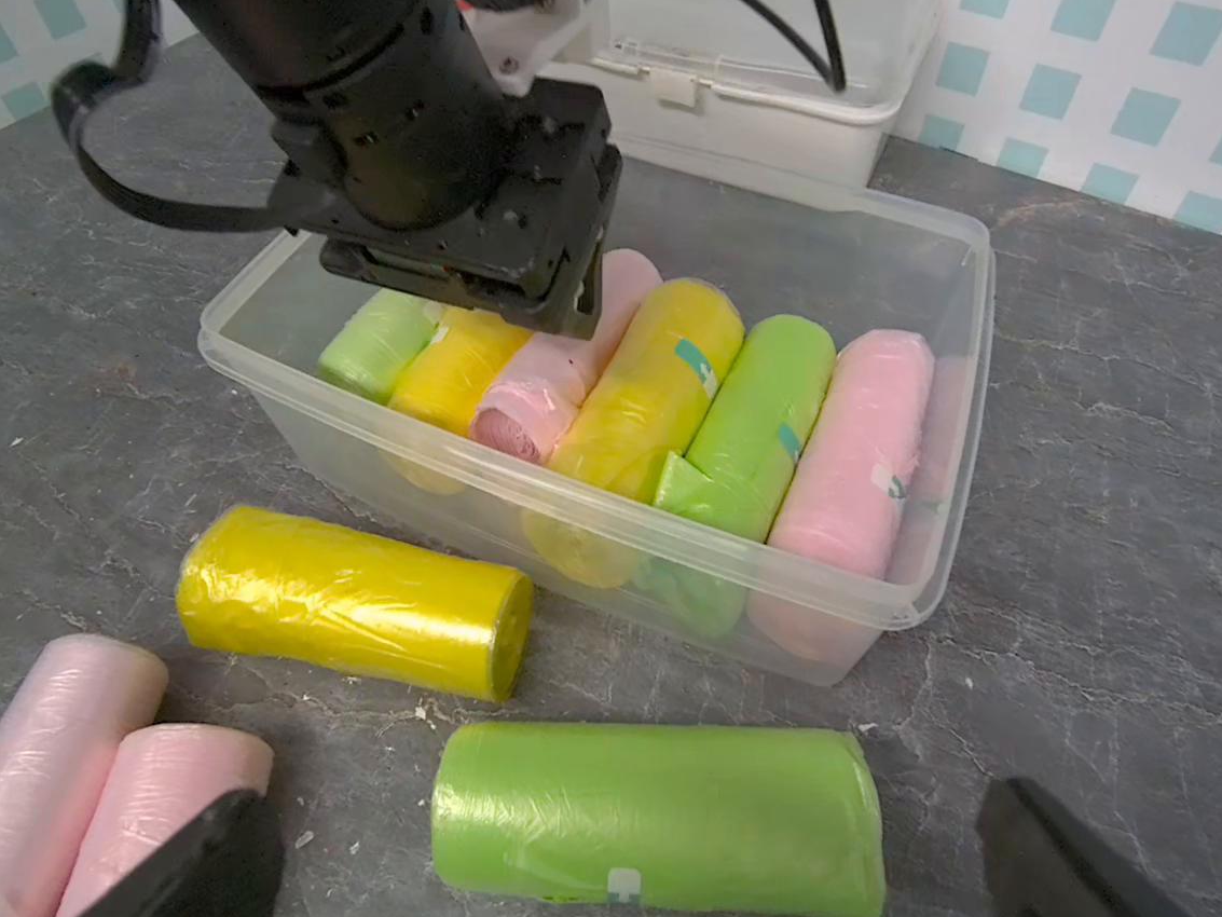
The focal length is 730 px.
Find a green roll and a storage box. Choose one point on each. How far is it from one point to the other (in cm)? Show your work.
Green roll: pixel (690, 819), depth ≈ 22.9 cm
Storage box: pixel (849, 257), depth ≈ 36.7 cm
Offset in the image plane ≈ 21.8 cm
Depth offset = 36.7 - 22.9 = 13.8 cm
Total distance = sqrt(offset in the image plane^2 + depth offset^2) = sqrt(21.8^2 + 13.8^2) = 25.8 cm
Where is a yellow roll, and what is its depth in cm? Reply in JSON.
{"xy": [339, 599], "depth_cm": 27.1}
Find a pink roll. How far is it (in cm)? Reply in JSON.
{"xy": [533, 401], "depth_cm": 31.5}
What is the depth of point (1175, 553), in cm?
33.2
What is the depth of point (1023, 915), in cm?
8.7
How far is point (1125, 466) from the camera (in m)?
0.36
